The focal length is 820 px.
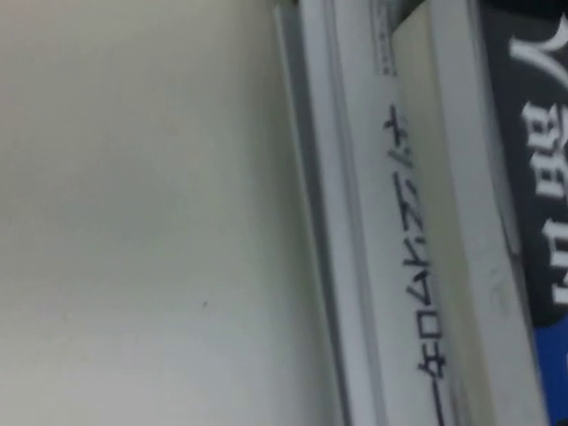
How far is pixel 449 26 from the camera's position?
21.7 centimetres

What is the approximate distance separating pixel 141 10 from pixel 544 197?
12.4 centimetres

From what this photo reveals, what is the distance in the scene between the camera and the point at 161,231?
0.717 feet

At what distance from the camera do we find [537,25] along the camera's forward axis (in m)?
0.227

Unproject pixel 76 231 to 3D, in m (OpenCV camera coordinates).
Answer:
(-0.052, 0.005, 0.205)

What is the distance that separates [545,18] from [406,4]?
3.9cm

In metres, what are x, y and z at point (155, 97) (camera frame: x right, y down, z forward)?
(-0.036, -0.032, 0.233)

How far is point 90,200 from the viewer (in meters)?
0.210

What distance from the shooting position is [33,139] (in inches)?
8.18

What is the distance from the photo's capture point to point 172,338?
0.209 metres

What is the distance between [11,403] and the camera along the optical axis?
182mm

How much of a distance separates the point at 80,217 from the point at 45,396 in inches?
1.81

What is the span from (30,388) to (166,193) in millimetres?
65

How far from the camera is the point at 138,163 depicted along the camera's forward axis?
22.2 cm

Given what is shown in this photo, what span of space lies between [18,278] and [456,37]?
0.124 m

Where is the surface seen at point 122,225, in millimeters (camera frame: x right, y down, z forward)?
(-42, 3, 213)

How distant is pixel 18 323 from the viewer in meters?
0.189
